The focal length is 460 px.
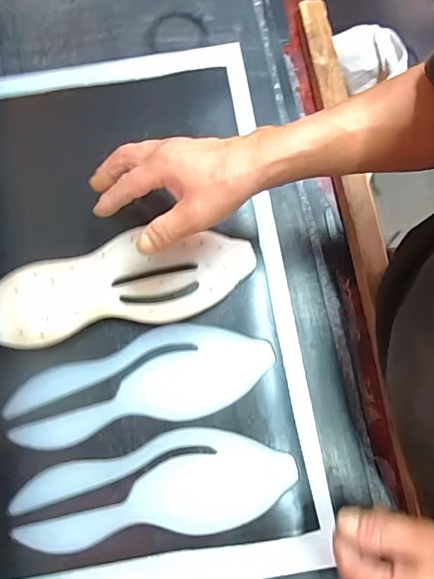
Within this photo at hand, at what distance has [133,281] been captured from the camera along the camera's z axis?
480mm

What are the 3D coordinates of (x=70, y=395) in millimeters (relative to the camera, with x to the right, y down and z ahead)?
(-150, 111, 469)

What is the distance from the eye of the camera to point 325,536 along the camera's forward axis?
1.407ft

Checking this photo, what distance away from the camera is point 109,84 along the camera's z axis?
1.909 feet

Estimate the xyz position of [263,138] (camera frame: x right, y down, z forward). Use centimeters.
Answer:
(3.9, -12.4, 39.4)

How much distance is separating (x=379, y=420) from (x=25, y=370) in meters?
0.383

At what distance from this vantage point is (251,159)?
0.387m

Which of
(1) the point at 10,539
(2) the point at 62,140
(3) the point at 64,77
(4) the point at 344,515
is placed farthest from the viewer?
(2) the point at 62,140

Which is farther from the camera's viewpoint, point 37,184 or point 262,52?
point 37,184

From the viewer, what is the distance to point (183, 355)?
1.570 ft

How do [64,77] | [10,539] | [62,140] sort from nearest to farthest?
[10,539]
[64,77]
[62,140]

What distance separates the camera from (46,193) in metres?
0.704

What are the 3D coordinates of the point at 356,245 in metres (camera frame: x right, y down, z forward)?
(0.163, -0.049, 0.543)

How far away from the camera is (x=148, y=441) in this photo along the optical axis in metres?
0.453

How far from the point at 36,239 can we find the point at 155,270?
0.344m

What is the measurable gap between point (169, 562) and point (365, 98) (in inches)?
17.61

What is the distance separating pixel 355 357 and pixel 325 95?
32.2 centimetres

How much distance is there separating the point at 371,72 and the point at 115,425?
99.3 centimetres

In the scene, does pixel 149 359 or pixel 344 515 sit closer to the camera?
pixel 344 515

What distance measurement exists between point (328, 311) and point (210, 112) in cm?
29.9

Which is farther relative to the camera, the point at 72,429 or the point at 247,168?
the point at 72,429

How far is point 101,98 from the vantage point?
0.598 m

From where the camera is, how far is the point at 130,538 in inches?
16.87
